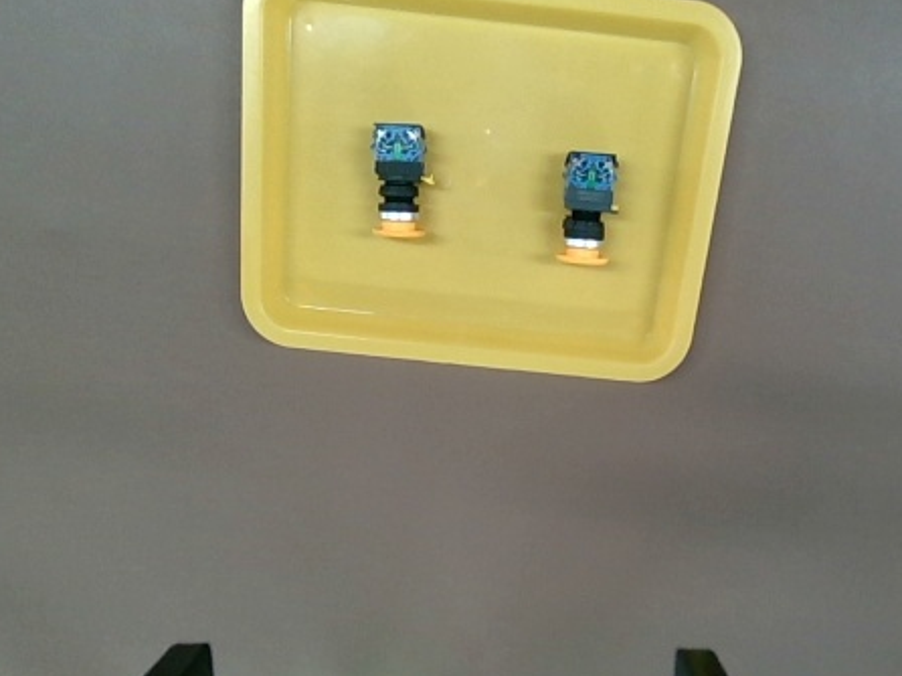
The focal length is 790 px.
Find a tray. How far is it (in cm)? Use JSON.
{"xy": [480, 308], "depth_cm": 60.2}
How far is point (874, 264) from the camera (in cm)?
58.8
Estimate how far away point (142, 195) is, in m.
0.577
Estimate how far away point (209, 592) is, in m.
0.680
